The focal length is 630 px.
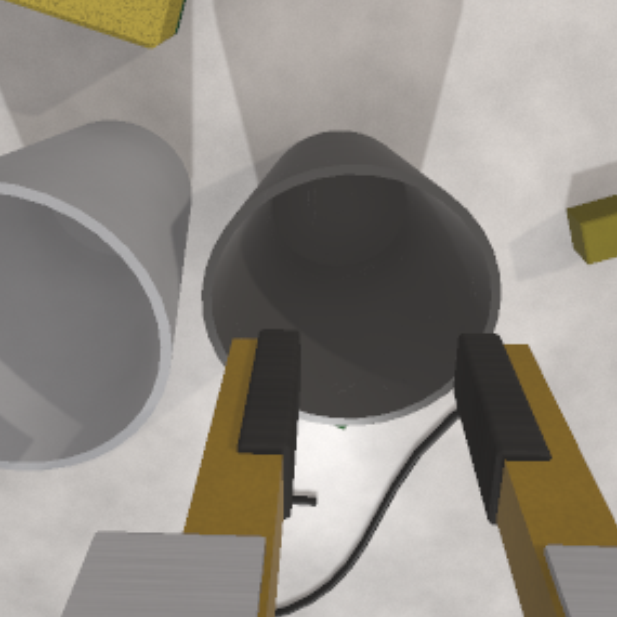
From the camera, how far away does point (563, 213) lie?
26.9 cm

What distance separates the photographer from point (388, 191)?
0.850 ft

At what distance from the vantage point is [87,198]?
15.9 cm

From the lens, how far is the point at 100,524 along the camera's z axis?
1.192 feet

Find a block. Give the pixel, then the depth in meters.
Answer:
(602, 228), 0.254 meters

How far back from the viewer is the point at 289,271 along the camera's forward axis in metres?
0.261

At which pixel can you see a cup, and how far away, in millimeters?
(353,278), 270 millimeters
